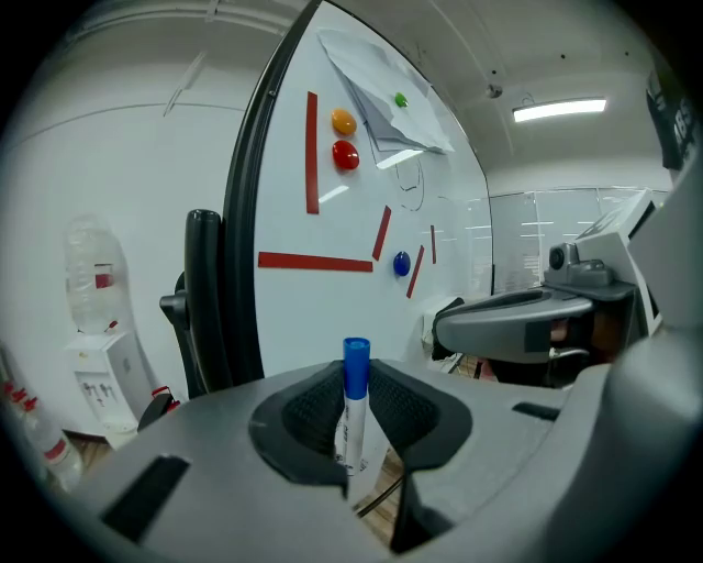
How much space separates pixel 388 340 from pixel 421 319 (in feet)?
0.26

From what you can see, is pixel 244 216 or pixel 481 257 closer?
pixel 244 216

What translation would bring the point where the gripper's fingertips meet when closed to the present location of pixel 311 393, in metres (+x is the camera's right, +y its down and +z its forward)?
(-0.027, 0.000, -0.042)

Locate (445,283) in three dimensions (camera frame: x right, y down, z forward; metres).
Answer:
(0.179, 0.006, 0.297)

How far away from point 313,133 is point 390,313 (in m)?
0.20

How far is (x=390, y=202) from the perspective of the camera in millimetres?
180

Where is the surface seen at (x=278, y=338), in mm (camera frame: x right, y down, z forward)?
(-55, 42, 112)

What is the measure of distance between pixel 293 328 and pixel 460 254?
0.40 m

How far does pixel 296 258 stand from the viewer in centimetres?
11.7

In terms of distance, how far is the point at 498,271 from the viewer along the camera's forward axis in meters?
2.20

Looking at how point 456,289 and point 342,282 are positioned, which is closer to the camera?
point 342,282

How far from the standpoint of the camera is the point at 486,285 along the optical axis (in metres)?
0.67

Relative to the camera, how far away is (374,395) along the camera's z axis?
0.314ft

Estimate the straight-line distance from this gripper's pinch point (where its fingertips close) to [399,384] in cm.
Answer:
4.0

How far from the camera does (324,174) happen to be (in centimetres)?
12.5

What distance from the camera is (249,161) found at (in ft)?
0.29

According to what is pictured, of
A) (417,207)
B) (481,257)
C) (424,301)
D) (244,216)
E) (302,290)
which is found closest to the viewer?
(244,216)

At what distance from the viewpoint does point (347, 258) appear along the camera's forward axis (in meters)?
0.15

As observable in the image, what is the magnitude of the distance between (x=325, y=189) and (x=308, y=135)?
5.1cm

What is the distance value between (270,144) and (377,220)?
0.12 meters

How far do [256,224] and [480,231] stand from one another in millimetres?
738

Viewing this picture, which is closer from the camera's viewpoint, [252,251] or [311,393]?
[311,393]

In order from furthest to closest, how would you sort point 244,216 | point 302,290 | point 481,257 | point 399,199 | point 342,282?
1. point 481,257
2. point 399,199
3. point 342,282
4. point 302,290
5. point 244,216

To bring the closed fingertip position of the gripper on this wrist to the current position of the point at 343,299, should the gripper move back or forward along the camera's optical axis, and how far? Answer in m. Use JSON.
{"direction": "forward", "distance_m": 0.037}

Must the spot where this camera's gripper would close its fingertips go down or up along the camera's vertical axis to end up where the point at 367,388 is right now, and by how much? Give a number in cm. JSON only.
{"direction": "down", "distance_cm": 2.2}

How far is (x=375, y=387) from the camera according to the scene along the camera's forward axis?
3.78 inches

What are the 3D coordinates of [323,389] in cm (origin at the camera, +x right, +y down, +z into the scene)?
(-1.5, 5.7, 7.7)
